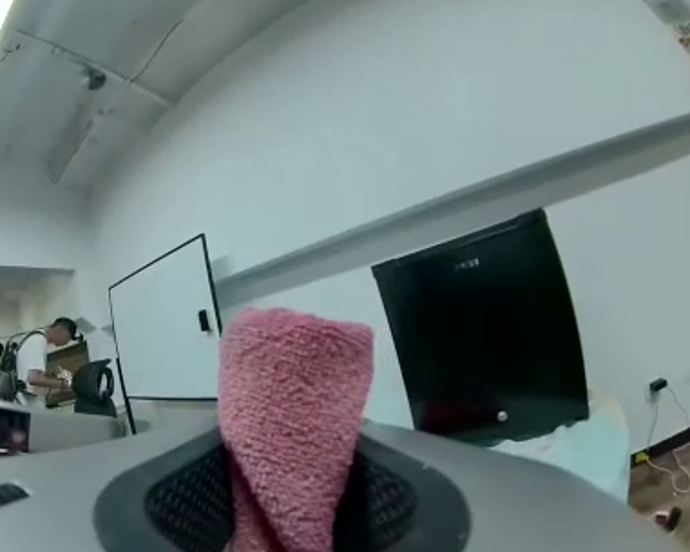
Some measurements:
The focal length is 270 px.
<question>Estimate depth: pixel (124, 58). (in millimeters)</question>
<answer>approximately 1133 mm</answer>
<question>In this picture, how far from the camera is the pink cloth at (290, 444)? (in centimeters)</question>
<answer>approximately 6.4 cm</answer>
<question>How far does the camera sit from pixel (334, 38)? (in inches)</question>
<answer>approximately 46.9 in</answer>
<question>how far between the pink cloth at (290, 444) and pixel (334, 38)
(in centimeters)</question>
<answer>approximately 171.7 cm</answer>
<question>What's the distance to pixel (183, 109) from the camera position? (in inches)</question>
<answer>approximately 61.2 in</answer>
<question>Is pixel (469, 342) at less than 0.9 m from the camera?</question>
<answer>yes</answer>
